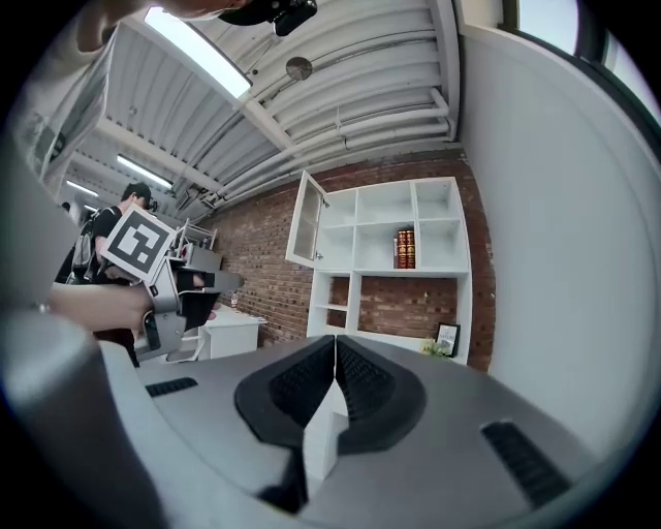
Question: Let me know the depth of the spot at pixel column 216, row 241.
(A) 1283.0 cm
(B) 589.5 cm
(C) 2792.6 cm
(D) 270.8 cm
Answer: D

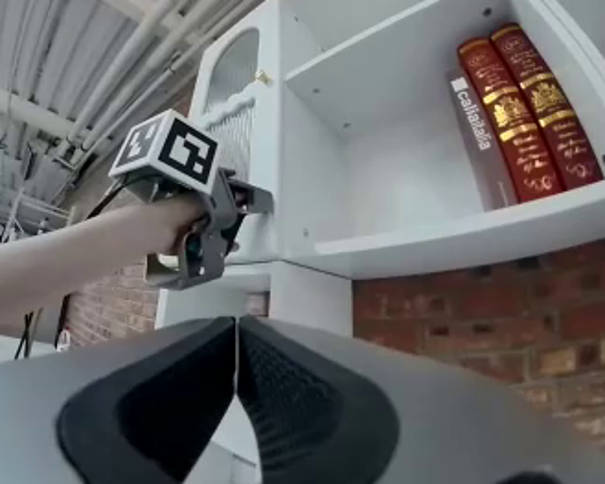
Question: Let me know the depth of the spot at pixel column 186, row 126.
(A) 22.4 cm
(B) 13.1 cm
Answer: A

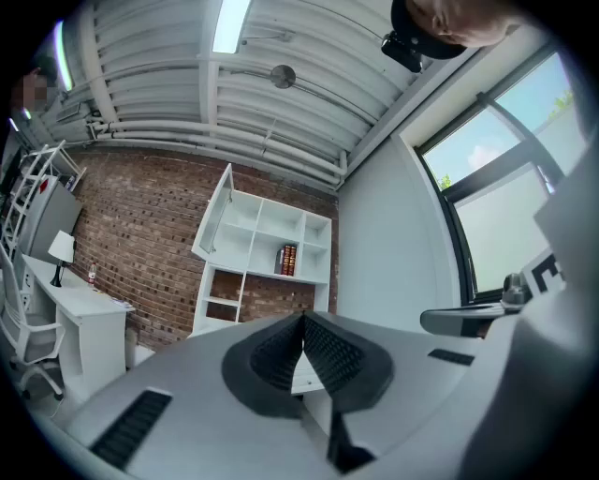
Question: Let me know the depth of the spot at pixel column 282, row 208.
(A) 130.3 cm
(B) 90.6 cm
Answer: A

